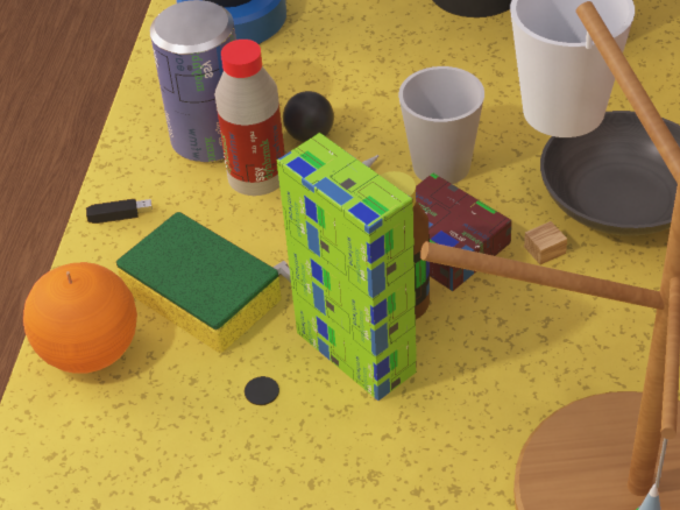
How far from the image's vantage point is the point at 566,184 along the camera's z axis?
111.2 cm

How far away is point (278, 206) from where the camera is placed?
3.691ft

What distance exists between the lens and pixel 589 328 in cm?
102.1

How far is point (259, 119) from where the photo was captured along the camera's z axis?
1079mm

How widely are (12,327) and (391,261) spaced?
1204 mm

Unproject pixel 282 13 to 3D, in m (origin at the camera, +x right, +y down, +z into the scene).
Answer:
(-0.052, -0.219, 1.274)

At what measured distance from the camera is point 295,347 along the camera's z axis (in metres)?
1.02

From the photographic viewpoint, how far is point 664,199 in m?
1.10

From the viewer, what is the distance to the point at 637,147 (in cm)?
113.2

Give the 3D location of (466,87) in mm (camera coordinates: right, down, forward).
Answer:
(100, -132, 1113)

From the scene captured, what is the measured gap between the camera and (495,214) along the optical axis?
3.504ft

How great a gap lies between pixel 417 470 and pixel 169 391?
0.620 ft

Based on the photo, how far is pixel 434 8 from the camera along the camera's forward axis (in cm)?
129.2

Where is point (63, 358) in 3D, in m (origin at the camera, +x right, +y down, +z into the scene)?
(-0.193, 0.072, 0.976)
